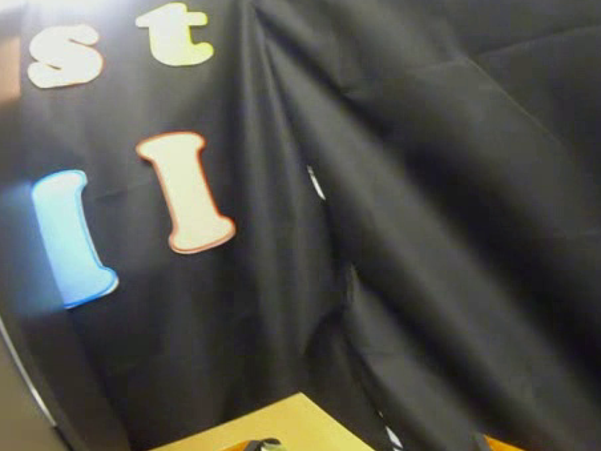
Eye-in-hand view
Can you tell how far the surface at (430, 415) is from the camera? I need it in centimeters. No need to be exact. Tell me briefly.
The surface at (430, 415) lies at roughly 82 cm from the camera.
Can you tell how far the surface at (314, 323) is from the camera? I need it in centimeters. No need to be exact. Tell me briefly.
The surface at (314, 323) lies at roughly 100 cm from the camera.
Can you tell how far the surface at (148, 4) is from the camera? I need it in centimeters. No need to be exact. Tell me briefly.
The surface at (148, 4) lies at roughly 99 cm from the camera.
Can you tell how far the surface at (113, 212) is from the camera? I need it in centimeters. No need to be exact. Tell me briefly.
The surface at (113, 212) lies at roughly 81 cm from the camera.
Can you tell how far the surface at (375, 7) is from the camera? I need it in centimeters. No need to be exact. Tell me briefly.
The surface at (375, 7) lies at roughly 77 cm from the camera.
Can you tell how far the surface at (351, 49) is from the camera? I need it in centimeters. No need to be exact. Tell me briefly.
The surface at (351, 49) lies at roughly 87 cm from the camera.
